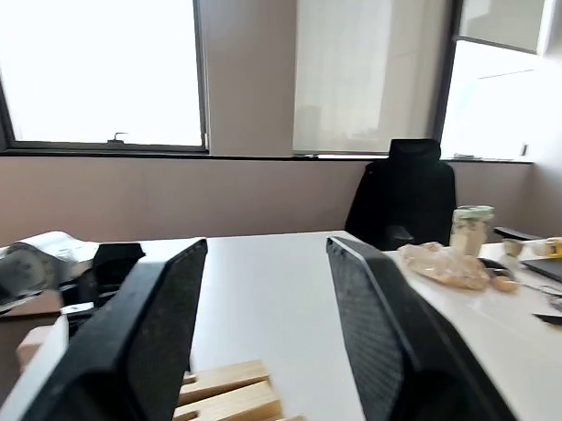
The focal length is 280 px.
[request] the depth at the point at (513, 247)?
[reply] 76.7cm.
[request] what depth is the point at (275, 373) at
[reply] 36.1cm.
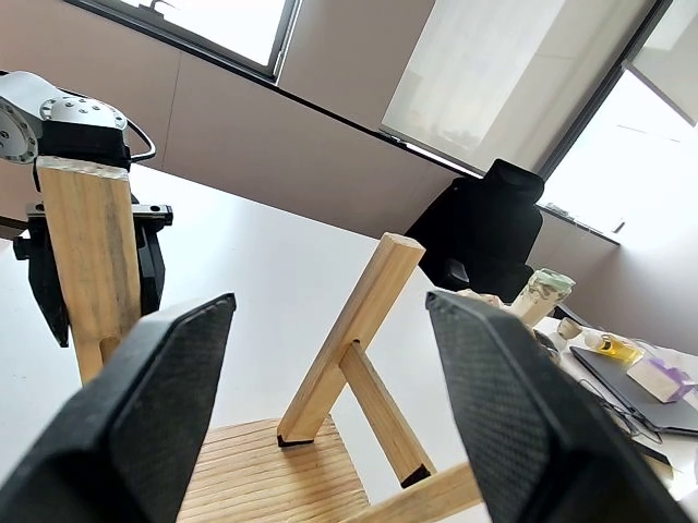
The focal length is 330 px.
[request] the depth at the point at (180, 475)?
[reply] 7.2cm.
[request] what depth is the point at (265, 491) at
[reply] 23.9cm.
